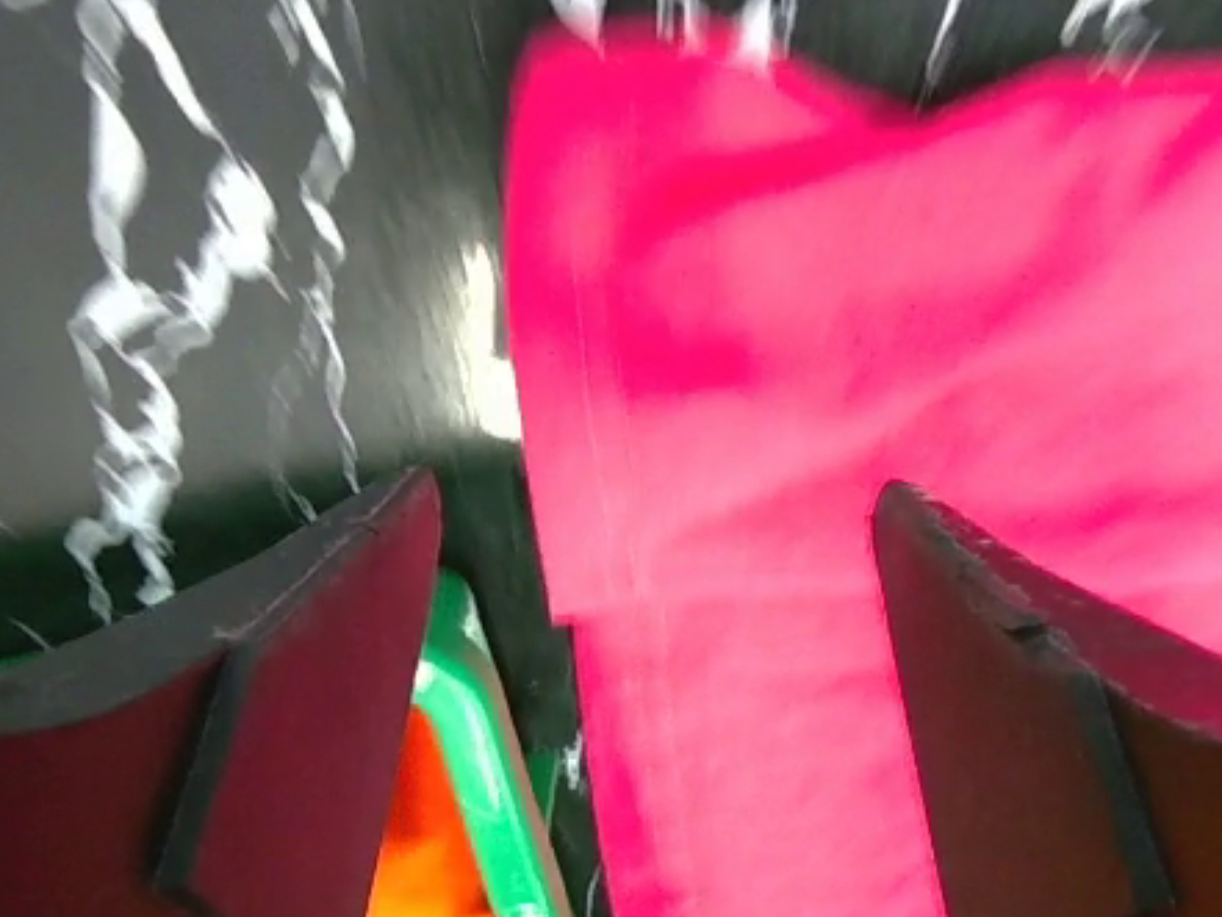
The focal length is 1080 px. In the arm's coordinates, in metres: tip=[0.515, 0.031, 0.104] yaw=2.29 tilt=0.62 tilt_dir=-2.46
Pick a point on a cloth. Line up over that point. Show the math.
Cloth: pixel (1203, 322)
Where the gripper would land: (649, 367)
Offset right in the image: about 0.119 m
Offset up in the image: about 0.009 m
Image right, in the arm's axes = (cos(yaw), sin(yaw)) = (cos(2.29), sin(2.29)) = (-0.659, 0.752)
Image up, in the arm's axes = (-sin(yaw), cos(yaw)) = (-0.752, -0.659)
Move = offset right * image right + offset up * image up = 0.119 * (-0.659, 0.752) + 0.009 * (-0.752, -0.659) = (-0.085, 0.084) m
Goal = tip + move = (0.515, 0.031) + (-0.085, 0.084) = (0.430, 0.115) m
Distance to move = sqrt((-0.085)^2 + 0.084^2) = 0.120 m
Lined up before the move (within 0.02 m)? 0.120 >= 0.02, so no
